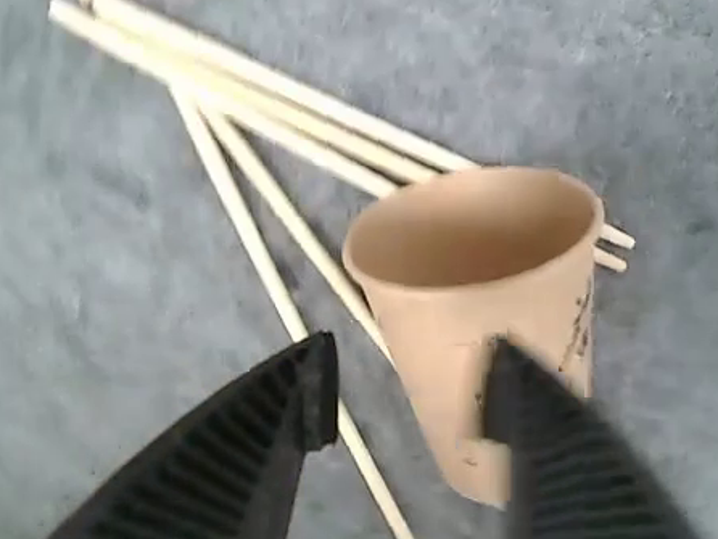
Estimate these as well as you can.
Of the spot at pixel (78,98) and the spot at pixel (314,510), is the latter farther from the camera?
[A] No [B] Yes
[B]
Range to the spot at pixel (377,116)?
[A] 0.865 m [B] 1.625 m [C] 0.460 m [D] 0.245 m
[D]
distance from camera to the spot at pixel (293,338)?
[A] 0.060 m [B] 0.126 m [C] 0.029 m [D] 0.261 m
[D]
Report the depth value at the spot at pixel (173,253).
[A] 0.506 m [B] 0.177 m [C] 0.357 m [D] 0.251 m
[D]
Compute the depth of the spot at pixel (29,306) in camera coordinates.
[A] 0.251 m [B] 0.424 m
[A]
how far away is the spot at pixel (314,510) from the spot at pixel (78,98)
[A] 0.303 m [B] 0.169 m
[B]
